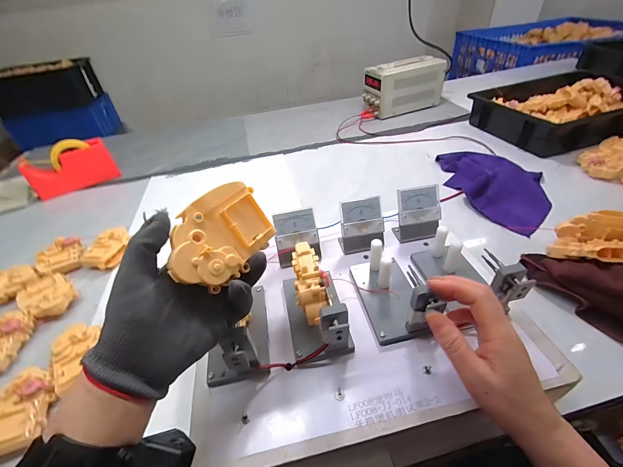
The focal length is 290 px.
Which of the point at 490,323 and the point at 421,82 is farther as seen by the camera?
the point at 421,82

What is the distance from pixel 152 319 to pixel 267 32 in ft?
7.858

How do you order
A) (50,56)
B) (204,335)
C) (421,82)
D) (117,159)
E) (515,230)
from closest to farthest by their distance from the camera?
(204,335), (515,230), (117,159), (421,82), (50,56)

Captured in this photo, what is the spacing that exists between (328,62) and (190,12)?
1.011 m

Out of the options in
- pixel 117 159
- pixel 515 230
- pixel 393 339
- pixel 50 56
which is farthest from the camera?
pixel 50 56

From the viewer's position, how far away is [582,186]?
68.7 cm

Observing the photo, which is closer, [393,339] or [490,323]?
[490,323]

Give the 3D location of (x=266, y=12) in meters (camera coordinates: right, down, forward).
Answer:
(-0.313, -1.542, 2.000)

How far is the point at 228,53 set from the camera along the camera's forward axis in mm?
2146

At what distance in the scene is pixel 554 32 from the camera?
1863 mm

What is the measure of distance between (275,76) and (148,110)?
40.35 inches

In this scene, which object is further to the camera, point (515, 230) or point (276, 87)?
point (276, 87)

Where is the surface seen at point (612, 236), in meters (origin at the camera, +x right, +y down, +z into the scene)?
(0.494, 0.005, 0.471)

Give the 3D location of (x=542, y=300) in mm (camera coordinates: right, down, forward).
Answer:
(363, 105, 452)

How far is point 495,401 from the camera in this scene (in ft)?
0.785

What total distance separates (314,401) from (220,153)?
0.826 meters

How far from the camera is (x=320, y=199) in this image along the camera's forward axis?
0.705 m

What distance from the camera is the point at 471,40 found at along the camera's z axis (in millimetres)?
1722

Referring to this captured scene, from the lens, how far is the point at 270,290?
410 mm

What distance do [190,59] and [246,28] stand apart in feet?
1.572

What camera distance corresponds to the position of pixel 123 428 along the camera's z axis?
0.647 feet

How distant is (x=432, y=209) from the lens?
0.450m

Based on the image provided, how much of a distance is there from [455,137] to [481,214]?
1.314ft
